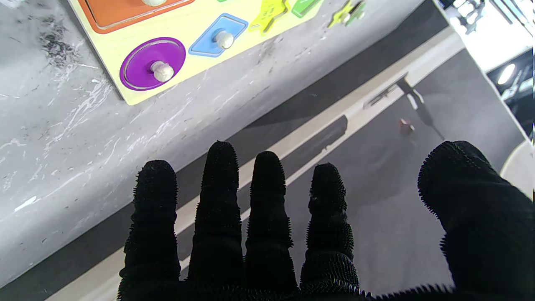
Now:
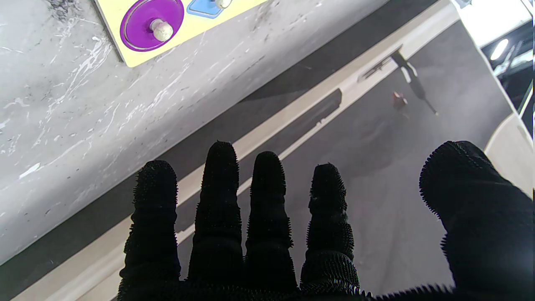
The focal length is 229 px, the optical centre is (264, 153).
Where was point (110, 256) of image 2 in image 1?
[107, 285]
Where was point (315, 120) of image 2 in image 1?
[321, 147]
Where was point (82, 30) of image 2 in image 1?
[81, 74]
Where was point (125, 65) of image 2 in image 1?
[125, 103]
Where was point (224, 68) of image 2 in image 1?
[228, 99]
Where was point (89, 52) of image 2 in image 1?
[88, 93]
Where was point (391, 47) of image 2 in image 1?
[397, 74]
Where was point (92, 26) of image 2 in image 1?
[91, 70]
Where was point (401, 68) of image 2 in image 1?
[407, 95]
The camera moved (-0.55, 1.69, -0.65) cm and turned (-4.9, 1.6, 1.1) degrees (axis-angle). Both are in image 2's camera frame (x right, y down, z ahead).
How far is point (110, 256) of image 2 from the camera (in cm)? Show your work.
In image 1: (107, 285)
Lens distortion: small
Without the rotation = (107, 285) rotated by (4.9, -1.6, -1.1) degrees = (107, 265)
Parallax in y = 265 − 256 = 9 px, too small to triangulate
Estimated depth ≈ 40.4 cm
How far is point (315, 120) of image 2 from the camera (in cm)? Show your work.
In image 1: (321, 147)
Lens distortion: small
Without the rotation = (321, 147) rotated by (4.9, -1.6, -1.1) degrees = (314, 126)
Parallax in y = 126 − 120 = 6 px, too small to triangulate
Estimated depth ≈ 61.8 cm
